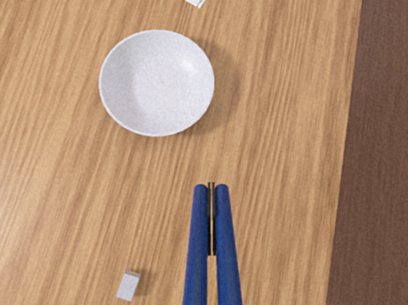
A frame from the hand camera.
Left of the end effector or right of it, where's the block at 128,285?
left
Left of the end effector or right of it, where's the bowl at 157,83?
left
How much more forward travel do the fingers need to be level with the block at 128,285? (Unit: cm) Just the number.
13.4
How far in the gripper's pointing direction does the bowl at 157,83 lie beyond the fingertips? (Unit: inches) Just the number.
12.0
